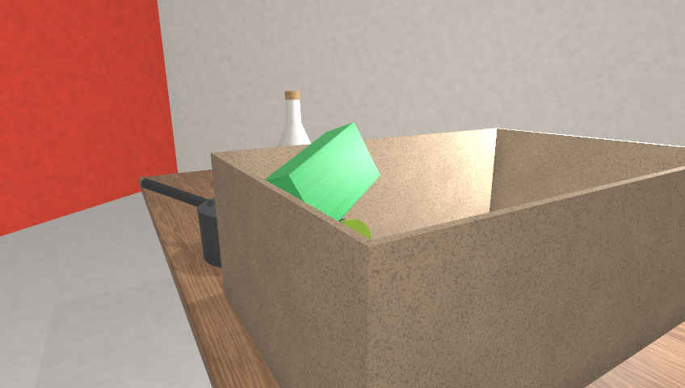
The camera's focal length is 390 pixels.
the block at (329, 172) / the spot at (297, 380) distance: 248 millimeters
range to the spot at (297, 380): 366 millimeters
depth reading for the spot at (418, 210): 776 millimeters
the spot at (453, 230) depth from viewpoint: 258 millimeters
distance camera to the block at (329, 172): 511 millimeters
